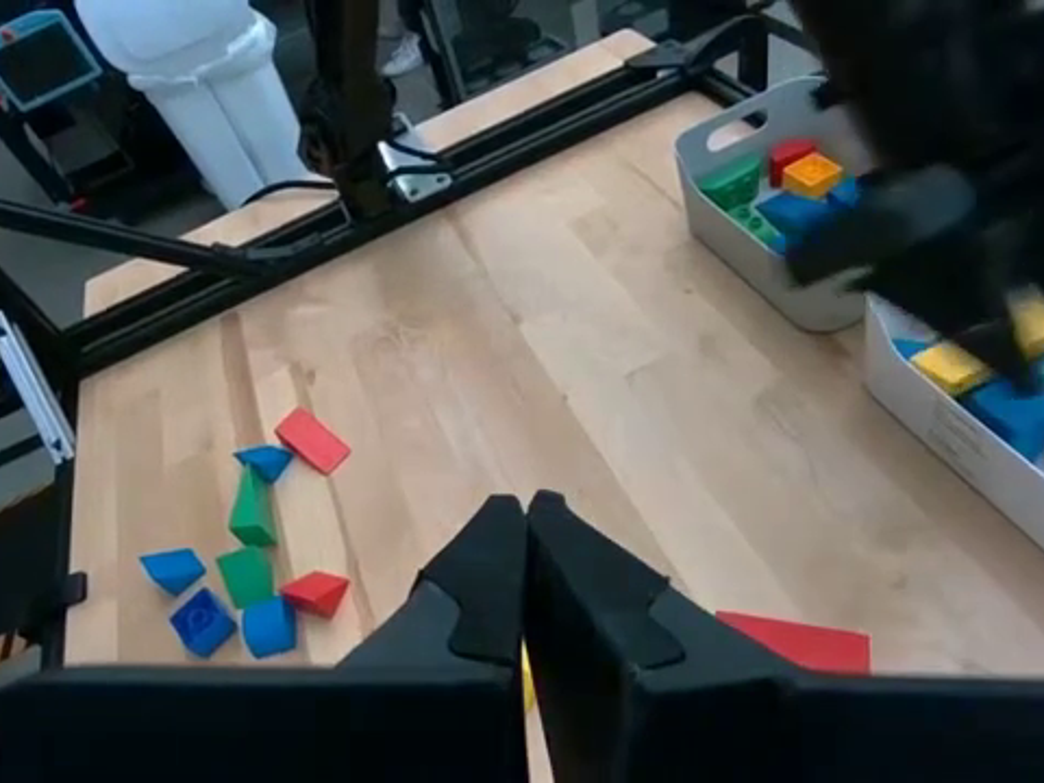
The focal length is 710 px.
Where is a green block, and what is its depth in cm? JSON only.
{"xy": [244, 566], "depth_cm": 49.6}
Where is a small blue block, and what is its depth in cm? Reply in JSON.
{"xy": [201, 620], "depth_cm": 48.1}
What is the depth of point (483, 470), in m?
0.520
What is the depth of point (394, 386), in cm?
60.3
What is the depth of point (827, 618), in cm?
39.0
